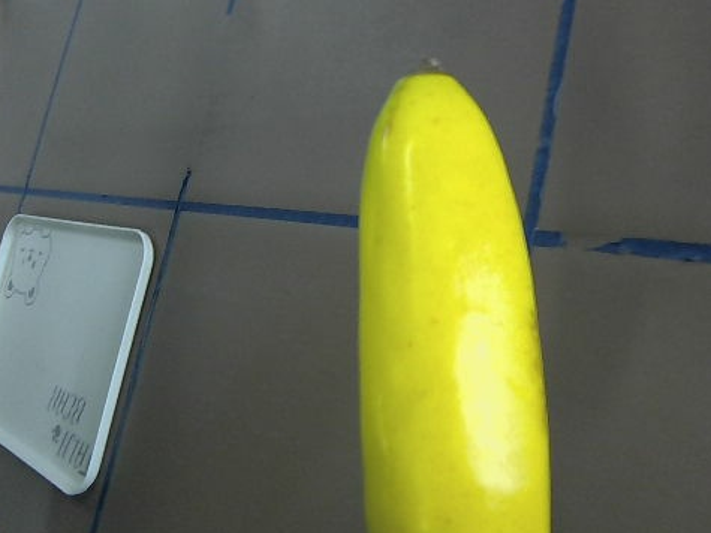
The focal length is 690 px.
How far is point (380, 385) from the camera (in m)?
0.144
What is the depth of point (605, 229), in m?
0.395
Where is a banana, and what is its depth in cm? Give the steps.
Position in the image: (449, 352)
Edges: (359, 338), (536, 331)
Apparent size = sqrt((536 - 359)^2 + (338 - 331)^2) = 177 px
Physical size ≈ 3.8 cm
Depth = focal length * physical size / apparent size = 690 * 3.8 / 177 = 14.8 cm
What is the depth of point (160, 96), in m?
0.774
